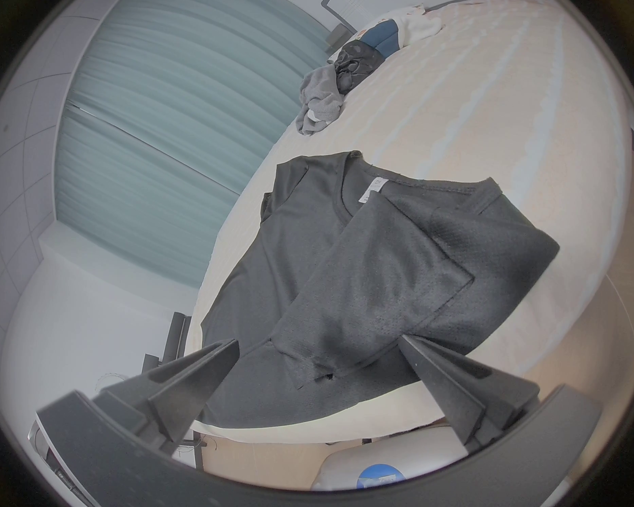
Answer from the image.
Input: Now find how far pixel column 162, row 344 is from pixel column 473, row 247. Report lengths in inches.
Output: About 106.1 in
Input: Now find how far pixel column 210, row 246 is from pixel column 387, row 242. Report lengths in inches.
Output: About 88.9 in
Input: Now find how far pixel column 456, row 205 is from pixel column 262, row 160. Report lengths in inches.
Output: About 67.7 in
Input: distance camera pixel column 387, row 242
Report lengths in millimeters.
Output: About 117 mm
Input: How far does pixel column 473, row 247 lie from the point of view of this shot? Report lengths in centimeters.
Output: About 7.7 cm
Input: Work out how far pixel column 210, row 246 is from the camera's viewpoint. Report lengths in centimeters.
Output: About 193.4 cm
